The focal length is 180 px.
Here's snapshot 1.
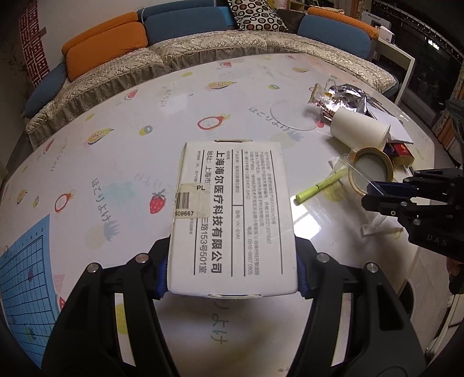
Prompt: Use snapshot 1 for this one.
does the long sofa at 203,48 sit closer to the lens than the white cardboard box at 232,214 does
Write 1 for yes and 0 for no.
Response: 0

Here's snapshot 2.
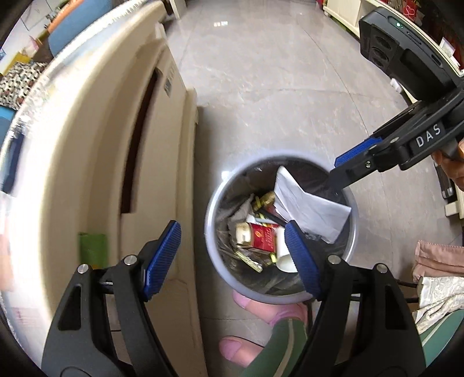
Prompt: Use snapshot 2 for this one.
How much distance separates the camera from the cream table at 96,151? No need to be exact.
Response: ~0.17 metres.

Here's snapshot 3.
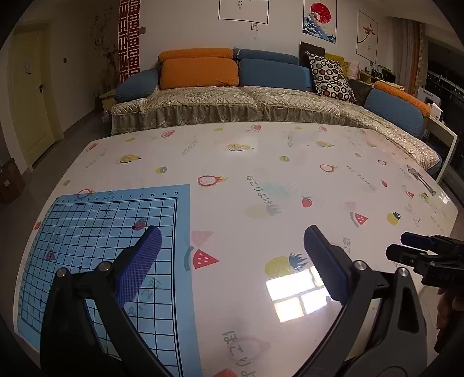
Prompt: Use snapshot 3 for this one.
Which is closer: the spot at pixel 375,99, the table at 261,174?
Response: The table at 261,174.

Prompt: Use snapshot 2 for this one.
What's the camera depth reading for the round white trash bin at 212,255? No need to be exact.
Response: ~0.23 metres.

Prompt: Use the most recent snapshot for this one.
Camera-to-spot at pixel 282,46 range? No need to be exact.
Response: ~1.69 metres.

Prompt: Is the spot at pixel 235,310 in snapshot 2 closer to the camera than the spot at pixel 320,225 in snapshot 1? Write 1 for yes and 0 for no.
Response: 0

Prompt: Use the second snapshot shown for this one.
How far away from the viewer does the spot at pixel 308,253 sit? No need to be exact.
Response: ~0.08 metres.

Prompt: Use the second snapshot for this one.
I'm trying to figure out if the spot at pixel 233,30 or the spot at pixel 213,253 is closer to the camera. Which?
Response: The spot at pixel 213,253.

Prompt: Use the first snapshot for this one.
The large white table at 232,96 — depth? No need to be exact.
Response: ~0.33 metres.

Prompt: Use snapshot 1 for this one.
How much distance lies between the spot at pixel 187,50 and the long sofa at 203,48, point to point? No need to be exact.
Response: ~0.10 metres.

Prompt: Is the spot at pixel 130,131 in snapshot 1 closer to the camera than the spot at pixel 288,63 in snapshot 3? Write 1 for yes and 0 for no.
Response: 1

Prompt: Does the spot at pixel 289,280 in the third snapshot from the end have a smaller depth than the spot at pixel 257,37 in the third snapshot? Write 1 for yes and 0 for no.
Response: 1

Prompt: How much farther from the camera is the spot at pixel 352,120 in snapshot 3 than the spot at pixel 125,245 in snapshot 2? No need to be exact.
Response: 0.95 metres.

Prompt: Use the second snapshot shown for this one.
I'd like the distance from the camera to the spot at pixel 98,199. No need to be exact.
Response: ~0.17 metres.

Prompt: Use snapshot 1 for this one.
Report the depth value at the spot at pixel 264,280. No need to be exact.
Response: ~0.07 metres.

